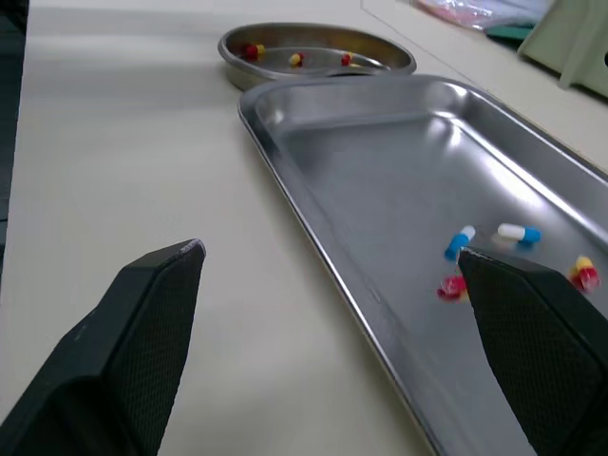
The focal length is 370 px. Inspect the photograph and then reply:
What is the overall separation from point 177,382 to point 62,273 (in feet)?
0.34

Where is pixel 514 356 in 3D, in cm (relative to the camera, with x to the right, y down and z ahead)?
(4.4, 2.6, 7.6)

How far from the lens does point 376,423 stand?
0.13 m

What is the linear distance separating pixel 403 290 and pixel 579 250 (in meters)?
0.12

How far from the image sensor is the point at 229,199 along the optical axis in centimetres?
19.6

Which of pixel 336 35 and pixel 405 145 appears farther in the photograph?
pixel 336 35

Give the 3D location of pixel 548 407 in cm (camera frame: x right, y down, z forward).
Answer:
(4.4, 3.2, 6.6)

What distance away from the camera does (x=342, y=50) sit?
1.227ft

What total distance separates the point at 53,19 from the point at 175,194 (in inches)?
10.50

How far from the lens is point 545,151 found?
25.8 cm

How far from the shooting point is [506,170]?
0.871 feet

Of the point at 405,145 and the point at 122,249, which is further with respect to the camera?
the point at 405,145

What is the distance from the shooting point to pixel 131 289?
68 millimetres

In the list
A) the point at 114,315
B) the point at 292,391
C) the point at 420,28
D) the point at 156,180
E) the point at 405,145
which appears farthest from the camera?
the point at 420,28

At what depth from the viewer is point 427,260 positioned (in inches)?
7.44

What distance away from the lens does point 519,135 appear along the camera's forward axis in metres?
0.27

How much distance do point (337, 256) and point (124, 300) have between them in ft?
0.32

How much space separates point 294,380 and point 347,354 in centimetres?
2.3

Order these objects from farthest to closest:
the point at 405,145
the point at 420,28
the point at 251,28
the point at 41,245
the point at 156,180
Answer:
the point at 420,28 → the point at 251,28 → the point at 405,145 → the point at 156,180 → the point at 41,245

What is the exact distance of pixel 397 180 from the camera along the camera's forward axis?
234 mm

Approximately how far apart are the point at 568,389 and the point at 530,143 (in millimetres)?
255

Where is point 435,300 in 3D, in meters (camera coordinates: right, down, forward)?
(0.061, 0.033, 0.172)

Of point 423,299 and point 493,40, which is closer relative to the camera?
point 423,299
